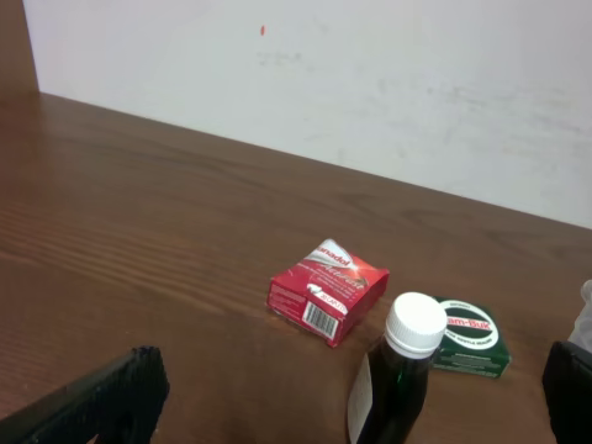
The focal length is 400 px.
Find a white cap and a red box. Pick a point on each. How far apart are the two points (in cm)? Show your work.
White cap: pixel (418, 316), depth ~ 20.4 cm
Red box: pixel (324, 291), depth ~ 31.8 cm
Difference across the image ~ 5.4 cm
Depth difference = 31.8 - 20.4 = 11.4 cm
Distance = sqrt(difference across the image**2 + depth difference**2) = sqrt(5.4**2 + 11.4**2) = 12.6 cm
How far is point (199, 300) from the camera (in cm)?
33.2
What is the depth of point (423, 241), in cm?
48.8
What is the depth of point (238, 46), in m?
0.557
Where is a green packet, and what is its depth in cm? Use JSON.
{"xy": [472, 352], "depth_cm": 31.4}
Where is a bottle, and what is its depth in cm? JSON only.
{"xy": [390, 384], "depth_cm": 21.4}
